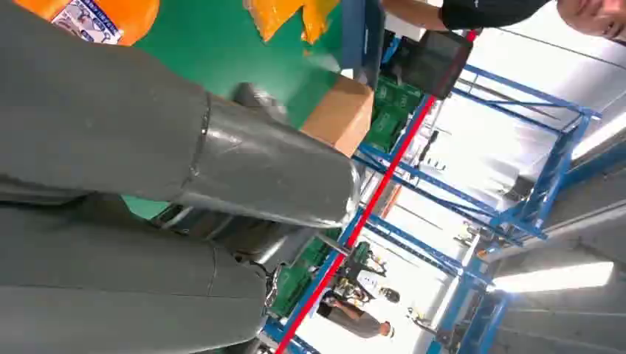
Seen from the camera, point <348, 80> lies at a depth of 38 in.
